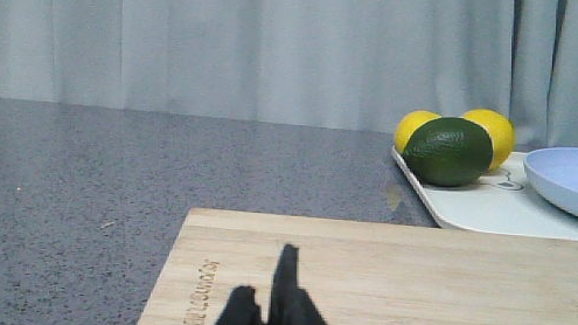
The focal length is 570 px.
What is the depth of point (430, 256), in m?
0.367
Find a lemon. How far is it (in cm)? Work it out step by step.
Position in the image: (496, 124)
Edges: (481, 109), (506, 158)
Apparent span = √((506 - 481)² + (158 - 109)²) = 55 px
Real span ≈ 5.9 cm
Distance from the camera = focal length · real span / apparent span = 570 · 5.9 / 55 = 61.1 cm
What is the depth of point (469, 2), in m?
0.723
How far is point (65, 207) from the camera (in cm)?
43.5
